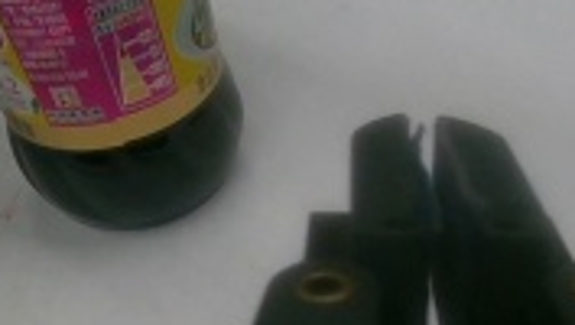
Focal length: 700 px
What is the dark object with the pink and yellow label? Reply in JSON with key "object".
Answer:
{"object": "bottle"}
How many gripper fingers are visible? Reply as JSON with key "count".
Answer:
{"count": 2}
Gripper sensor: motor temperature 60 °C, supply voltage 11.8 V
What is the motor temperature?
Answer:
The motor temperature is 60 °C.
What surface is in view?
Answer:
A plain white surface
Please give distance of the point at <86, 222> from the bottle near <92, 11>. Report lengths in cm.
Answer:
About 6.9 centimeters.
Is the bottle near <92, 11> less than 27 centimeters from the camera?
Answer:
Yes.
